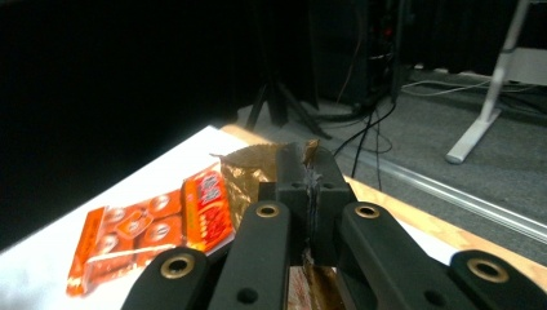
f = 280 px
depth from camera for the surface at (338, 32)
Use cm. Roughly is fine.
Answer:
135 cm
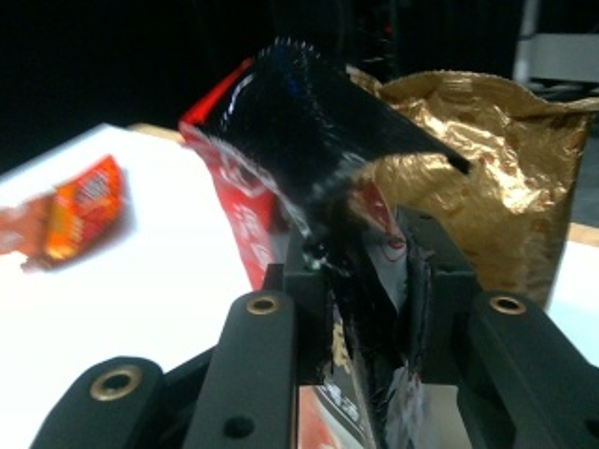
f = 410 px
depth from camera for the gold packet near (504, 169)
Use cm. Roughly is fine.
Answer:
13 cm
